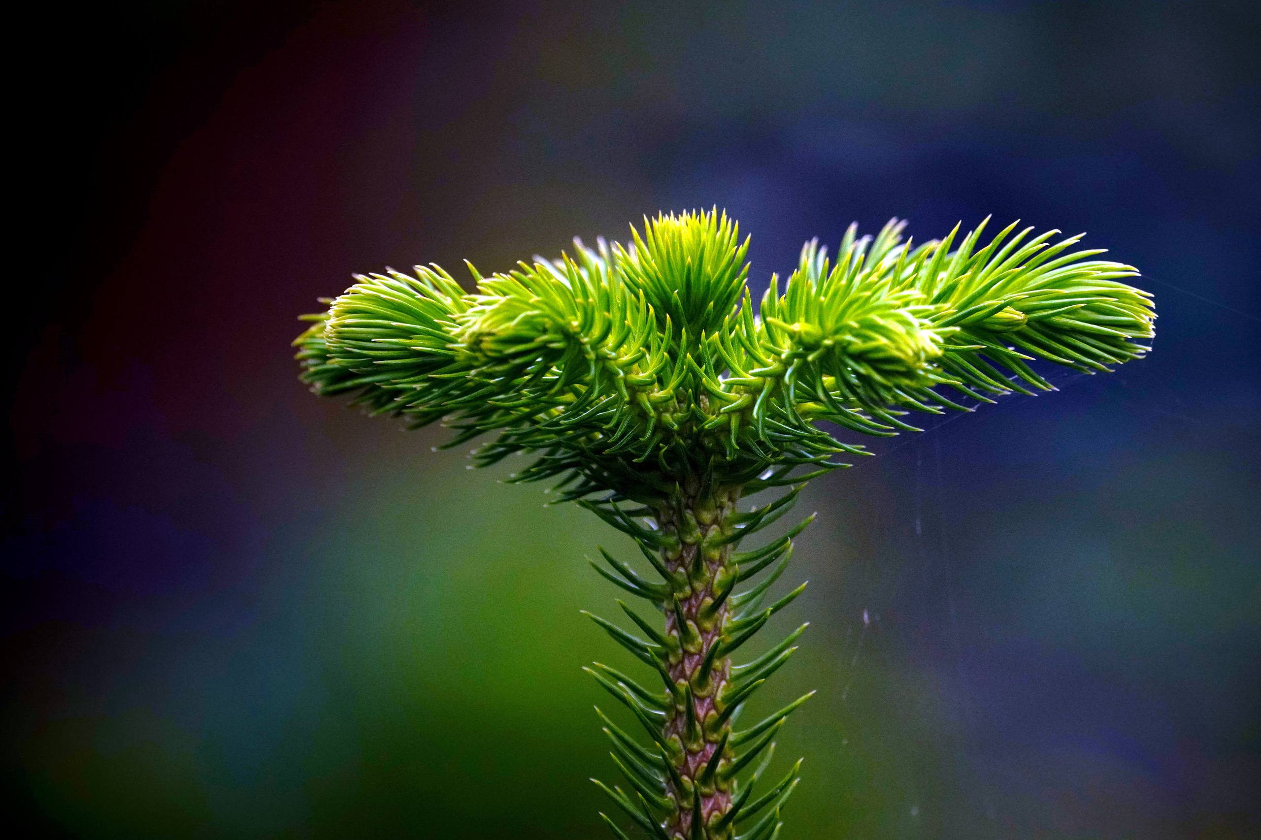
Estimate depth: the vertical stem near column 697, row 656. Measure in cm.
approx. 13.5 cm

